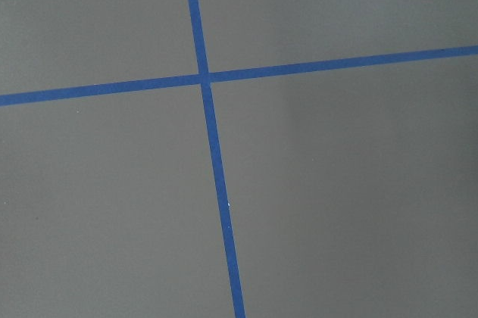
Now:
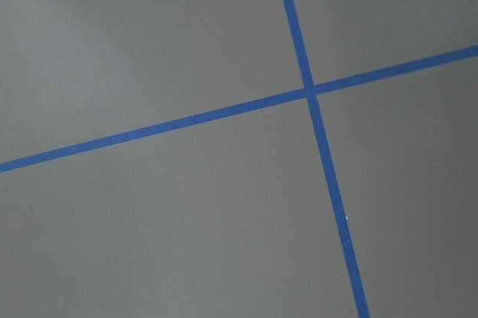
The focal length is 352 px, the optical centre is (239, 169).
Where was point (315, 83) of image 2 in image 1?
[210, 71]
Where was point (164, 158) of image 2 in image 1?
[40, 130]
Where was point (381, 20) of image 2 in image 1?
[276, 21]
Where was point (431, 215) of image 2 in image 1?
[304, 206]
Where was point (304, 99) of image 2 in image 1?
[198, 85]
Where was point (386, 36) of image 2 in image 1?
[279, 36]
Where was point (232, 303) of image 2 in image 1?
[106, 290]
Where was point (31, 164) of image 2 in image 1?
out of view
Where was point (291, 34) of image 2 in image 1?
[190, 18]
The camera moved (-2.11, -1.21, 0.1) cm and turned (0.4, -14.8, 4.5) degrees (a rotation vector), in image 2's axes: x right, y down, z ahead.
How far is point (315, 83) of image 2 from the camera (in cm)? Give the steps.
Same point in image 1: (210, 71)
Lens distortion: small
Corrected for the turn = (210, 71) rotated by (-0.4, 14.8, -4.5) degrees = (294, 72)
Disparity in x = 294 - 315 = -21 px
Pixels from centre = 294 - 239 = 55 px
Depth = (focal length × move right - pixels from centre × move ahead) / disparity = (352 × (-2.11) - 55 × 0.1) / (-21) = (-742.72 - 5.5) / (-21) = -748.22 / (-21) = 35.6 cm
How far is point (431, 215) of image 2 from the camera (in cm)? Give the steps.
Same point in image 1: (304, 206)
Lens distortion: small
Corrected for the turn = (304, 206) rotated by (-0.4, 14.8, -4.5) degrees = (408, 202)
Disparity in x = 408 - 431 = -23 px
Pixels from centre = 408 - 239 = 169 px
Depth = (focal length × move right - pixels from centre × move ahead) / disparity = (352 × (-2.11) - 169 × 0.1) / (-23) = (-742.72 - 16.9) / (-23) = -759.62 / (-23) = 33.0 cm
